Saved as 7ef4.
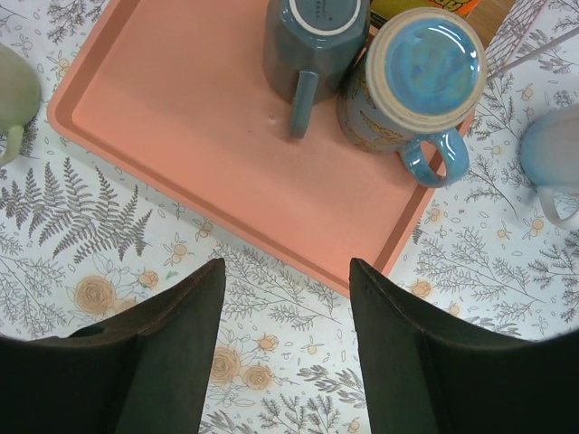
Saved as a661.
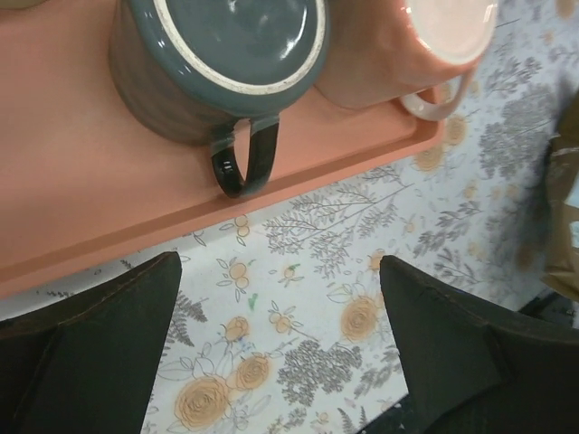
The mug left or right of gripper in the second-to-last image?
right
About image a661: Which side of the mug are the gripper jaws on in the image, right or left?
right
